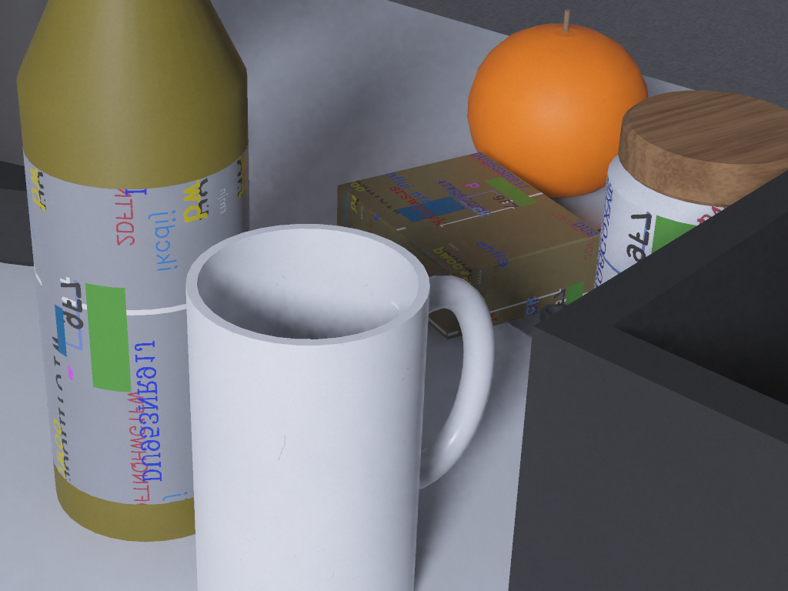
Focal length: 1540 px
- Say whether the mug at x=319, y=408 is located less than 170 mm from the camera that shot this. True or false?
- False
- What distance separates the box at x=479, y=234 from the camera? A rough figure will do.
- 613 mm
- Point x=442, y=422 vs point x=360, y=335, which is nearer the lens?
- Point x=360, y=335
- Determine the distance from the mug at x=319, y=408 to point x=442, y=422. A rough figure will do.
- 157 mm
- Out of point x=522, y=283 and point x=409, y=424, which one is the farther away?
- Point x=522, y=283
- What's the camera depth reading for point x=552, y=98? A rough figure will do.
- 662 mm
